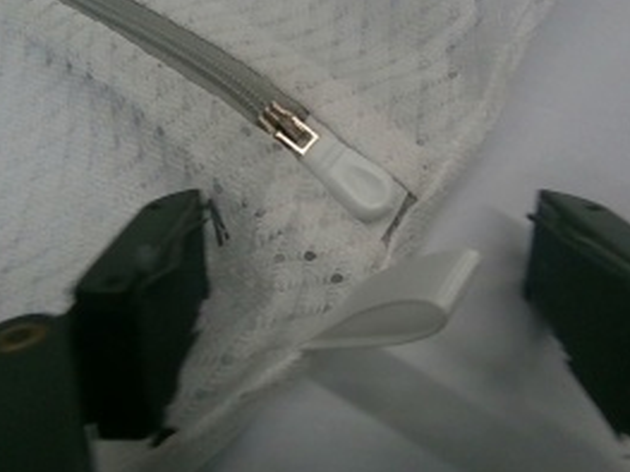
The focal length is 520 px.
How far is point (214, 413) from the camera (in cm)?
8.9
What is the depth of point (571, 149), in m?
0.118
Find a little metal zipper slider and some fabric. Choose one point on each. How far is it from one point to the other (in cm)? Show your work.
Little metal zipper slider: pixel (353, 178), depth ≈ 9.5 cm
Fabric: pixel (8, 128), depth ≈ 10.9 cm
Difference in the image plane ≈ 7.3 cm
Depth difference = 10.9 − 9.5 = 1.4 cm
Distance = √(difference in the image plane² + depth difference²) = √(7.3² + 1.4²) = 7.4 cm
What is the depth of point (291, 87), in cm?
10.0
